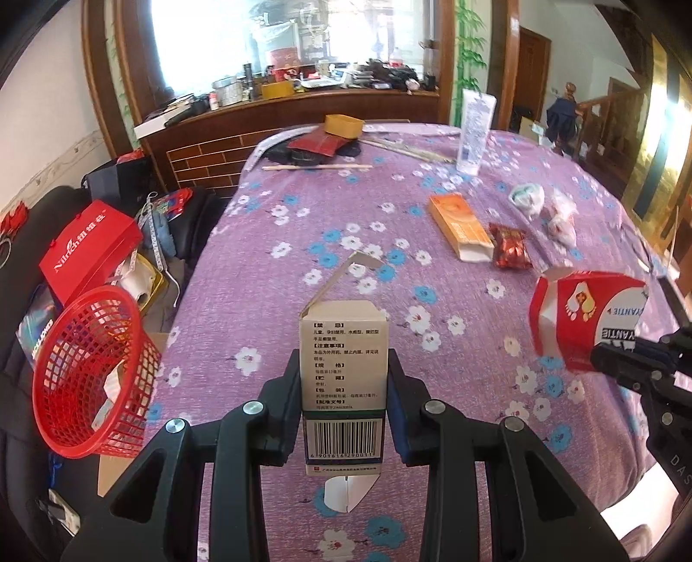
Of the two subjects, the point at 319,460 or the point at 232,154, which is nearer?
the point at 319,460

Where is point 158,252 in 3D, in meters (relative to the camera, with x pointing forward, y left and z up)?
(0.691, 0.592, 0.112)

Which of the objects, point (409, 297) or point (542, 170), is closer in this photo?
point (409, 297)

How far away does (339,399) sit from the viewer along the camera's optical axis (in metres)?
0.099

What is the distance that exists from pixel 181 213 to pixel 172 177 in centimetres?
32.7

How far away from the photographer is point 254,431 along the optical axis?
70 millimetres

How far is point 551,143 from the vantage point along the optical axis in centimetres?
208.9

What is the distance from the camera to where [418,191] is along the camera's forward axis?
0.379 meters

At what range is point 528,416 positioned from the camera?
159 millimetres

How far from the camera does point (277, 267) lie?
0.282 m

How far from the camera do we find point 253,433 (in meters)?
0.070

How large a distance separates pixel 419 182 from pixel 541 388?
0.349 metres

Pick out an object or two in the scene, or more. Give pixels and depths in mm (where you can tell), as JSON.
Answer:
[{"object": "red basket", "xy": [93, 376]}, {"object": "purple tablecloth", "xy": [277, 302], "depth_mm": 249}, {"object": "white medicine box", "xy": [343, 371], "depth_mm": 100}]

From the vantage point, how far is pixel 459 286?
0.832 feet

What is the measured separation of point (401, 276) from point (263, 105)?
81.9cm

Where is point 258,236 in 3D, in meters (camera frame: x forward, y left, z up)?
(0.316, 0.107, 0.064)

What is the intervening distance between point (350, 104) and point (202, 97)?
0.581m

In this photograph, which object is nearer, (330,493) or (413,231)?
(330,493)
